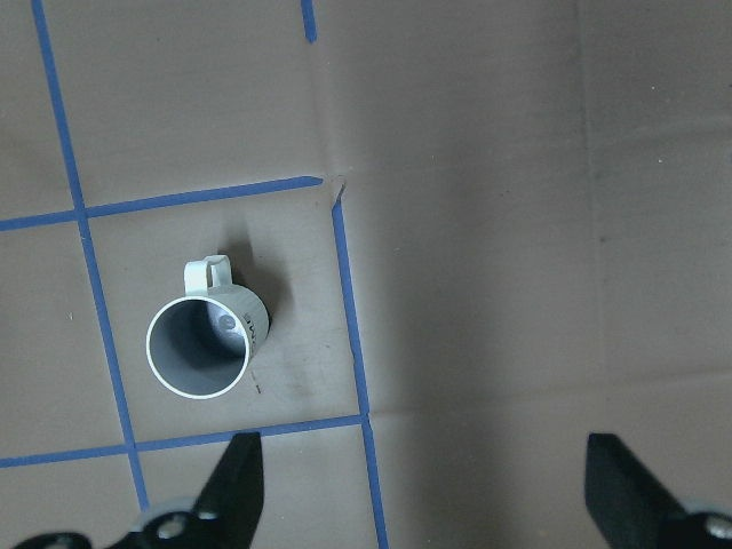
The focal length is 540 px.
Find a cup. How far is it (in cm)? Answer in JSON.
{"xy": [204, 337], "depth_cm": 51.8}
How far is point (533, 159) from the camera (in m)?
0.49
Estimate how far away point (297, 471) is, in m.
0.54
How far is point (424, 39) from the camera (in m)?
0.47
